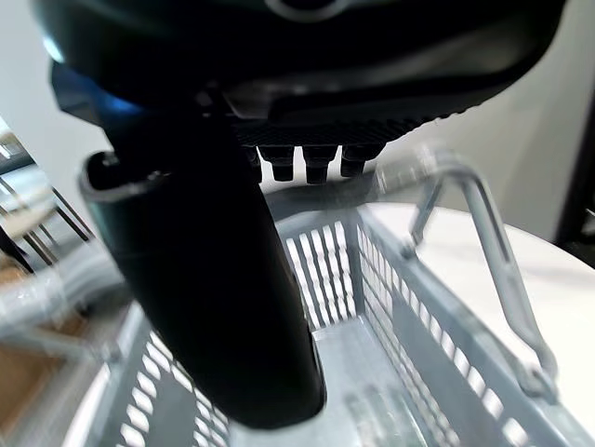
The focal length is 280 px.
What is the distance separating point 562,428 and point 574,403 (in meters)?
0.239

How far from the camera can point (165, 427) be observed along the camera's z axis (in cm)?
22.1

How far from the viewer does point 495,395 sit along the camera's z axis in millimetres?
147

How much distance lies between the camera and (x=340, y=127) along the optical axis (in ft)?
0.216

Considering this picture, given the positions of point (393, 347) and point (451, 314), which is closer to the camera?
point (451, 314)

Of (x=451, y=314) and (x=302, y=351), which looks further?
(x=451, y=314)

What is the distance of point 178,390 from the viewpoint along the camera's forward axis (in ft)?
0.816

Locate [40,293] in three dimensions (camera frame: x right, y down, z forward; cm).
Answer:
(-11.1, 2.7, 12.1)

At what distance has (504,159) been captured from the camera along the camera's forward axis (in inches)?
26.81

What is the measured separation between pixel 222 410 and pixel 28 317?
106mm

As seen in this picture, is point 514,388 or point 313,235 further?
point 313,235

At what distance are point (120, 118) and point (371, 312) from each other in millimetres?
369

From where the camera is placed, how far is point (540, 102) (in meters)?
0.614

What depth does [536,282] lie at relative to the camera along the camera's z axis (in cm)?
37.4

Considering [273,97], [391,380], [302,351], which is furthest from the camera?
[391,380]

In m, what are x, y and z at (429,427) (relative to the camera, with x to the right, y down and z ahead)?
(0.131, 0.194, 0.275)

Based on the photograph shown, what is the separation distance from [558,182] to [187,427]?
3.171 feet

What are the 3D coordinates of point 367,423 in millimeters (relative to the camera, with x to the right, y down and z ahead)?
(75, 205, 299)

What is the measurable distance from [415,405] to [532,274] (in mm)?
251

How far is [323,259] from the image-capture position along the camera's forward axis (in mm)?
354

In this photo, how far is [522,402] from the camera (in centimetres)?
12.3

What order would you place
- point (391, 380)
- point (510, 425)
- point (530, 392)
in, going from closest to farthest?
point (530, 392) → point (510, 425) → point (391, 380)

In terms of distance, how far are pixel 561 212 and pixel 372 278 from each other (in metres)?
0.796
